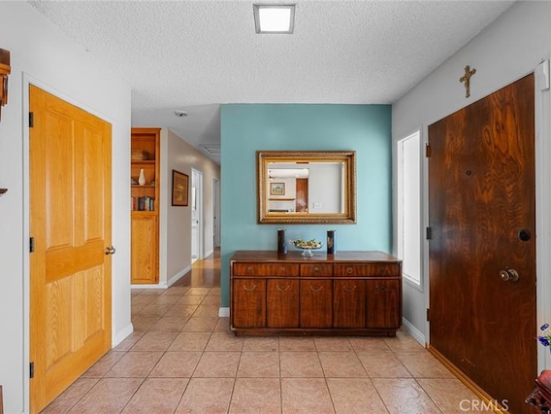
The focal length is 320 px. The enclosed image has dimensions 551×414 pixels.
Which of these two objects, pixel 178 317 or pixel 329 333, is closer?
pixel 329 333

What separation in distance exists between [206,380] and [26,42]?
2448 millimetres

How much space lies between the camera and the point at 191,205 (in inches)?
242

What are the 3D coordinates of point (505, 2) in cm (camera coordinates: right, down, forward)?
(131, -116, 181)

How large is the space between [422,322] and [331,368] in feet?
3.41

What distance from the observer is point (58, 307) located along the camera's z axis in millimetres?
2102

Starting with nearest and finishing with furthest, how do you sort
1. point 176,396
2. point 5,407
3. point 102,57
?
point 5,407 < point 176,396 < point 102,57

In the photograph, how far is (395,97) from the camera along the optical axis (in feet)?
11.0

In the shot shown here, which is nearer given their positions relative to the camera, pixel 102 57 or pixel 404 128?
pixel 102 57

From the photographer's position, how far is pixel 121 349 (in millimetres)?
2807

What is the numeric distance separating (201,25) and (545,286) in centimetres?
244

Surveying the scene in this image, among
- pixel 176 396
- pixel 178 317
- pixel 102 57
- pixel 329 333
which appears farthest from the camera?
pixel 178 317

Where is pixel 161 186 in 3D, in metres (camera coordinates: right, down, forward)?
(-1.73, -0.32, 4.83)

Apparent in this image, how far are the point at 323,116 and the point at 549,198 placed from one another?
2.39 metres

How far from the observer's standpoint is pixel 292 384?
2260 mm

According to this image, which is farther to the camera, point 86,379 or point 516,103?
point 86,379

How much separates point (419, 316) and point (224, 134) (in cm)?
272

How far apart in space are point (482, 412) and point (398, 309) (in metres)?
1.09

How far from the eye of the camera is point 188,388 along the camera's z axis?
7.26 ft

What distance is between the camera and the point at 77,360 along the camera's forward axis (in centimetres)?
230

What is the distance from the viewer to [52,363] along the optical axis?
206 cm

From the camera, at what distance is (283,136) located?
3597mm

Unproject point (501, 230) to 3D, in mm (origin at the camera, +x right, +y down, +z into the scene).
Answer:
(1359, 143, 1920)
